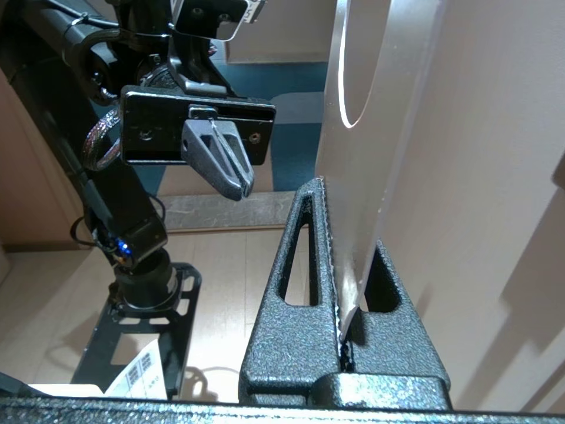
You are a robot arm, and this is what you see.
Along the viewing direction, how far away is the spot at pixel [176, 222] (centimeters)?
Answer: Around 139.6 centimeters.
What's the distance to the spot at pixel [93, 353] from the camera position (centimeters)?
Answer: Around 53.4 centimeters.
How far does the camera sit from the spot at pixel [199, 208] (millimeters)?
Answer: Around 1446 millimeters.
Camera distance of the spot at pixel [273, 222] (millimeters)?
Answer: Around 1390 millimeters.
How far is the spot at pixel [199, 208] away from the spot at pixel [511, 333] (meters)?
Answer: Around 1.187 meters.
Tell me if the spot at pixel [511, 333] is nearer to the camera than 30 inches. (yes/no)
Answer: Yes.
